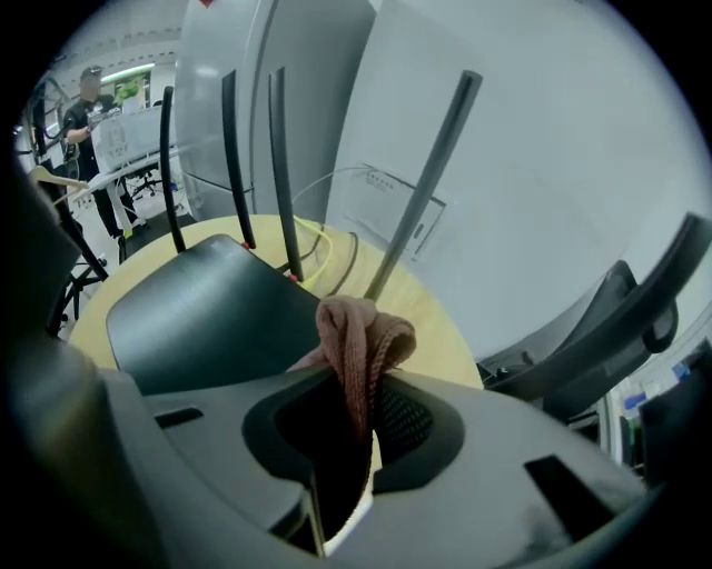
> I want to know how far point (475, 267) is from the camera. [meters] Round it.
I'd estimate 0.43 meters.
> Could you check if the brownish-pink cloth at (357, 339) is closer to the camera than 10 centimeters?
yes
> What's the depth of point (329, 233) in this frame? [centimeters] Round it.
Roughly 30 centimeters from the viewpoint.
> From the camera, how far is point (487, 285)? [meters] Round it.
I'd say 0.43 meters.
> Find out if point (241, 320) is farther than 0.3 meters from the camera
no
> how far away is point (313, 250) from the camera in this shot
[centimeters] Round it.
Depth: 26 centimeters.
